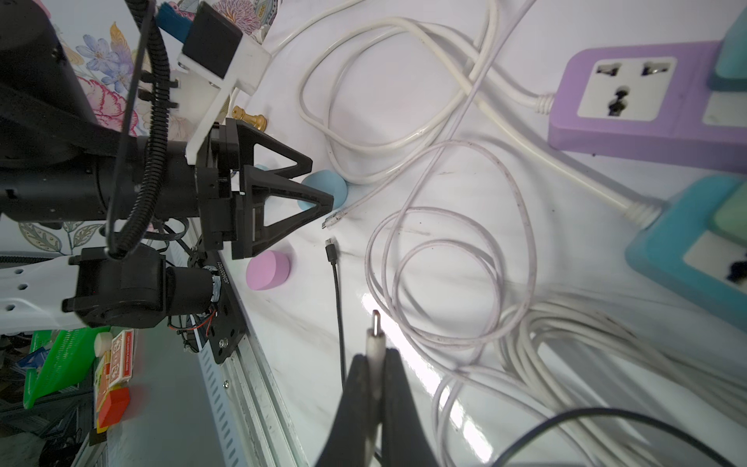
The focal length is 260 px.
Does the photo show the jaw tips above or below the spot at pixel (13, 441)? above
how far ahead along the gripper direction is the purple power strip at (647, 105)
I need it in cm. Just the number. 8.8
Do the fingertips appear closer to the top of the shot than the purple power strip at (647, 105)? no
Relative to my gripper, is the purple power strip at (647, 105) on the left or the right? right
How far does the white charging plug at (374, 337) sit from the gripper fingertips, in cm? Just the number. 1.9
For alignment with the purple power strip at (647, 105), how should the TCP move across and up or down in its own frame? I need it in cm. right by 14.8, up by 7.8
